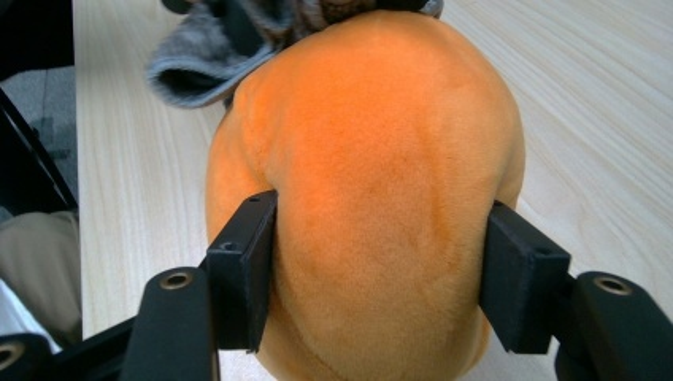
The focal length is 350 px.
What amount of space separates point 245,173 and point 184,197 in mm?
123

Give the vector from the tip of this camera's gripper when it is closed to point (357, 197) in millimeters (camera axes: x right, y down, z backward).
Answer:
(-4, -5, 35)

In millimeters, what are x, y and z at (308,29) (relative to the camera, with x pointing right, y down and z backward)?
(-10, -59, -126)

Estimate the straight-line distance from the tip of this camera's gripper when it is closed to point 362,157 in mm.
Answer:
37

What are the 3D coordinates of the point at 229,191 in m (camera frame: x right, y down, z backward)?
(-0.031, 0.000, -0.099)

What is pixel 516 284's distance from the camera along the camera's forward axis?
0.069 metres

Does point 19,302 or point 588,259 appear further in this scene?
point 19,302

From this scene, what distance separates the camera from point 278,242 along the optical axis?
0.082 metres

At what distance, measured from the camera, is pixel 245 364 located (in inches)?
5.87

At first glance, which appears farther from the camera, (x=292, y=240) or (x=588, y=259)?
(x=588, y=259)

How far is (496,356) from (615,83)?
212 millimetres

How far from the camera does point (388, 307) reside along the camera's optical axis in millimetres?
75

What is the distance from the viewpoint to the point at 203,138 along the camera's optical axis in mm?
227

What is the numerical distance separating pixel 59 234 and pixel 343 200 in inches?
11.97

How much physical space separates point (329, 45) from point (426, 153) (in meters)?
0.039

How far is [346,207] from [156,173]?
177 millimetres

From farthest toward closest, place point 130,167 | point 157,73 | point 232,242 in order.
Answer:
point 130,167 → point 157,73 → point 232,242

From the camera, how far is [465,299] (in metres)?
0.078

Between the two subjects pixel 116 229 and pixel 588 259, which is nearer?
pixel 588 259

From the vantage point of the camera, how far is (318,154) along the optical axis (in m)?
0.080

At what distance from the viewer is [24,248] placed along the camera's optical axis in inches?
10.48

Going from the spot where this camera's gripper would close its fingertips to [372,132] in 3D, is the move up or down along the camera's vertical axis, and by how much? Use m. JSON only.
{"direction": "up", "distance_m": 0.020}

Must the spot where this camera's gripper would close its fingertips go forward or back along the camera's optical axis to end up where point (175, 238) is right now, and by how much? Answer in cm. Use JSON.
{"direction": "forward", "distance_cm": 7.3}

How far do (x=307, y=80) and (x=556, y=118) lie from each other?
20.2cm

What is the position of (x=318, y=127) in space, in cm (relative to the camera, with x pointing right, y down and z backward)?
(-0.4, -1.5, -8.1)

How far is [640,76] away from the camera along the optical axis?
0.239 meters

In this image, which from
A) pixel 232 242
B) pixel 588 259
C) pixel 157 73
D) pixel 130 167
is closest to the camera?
pixel 232 242
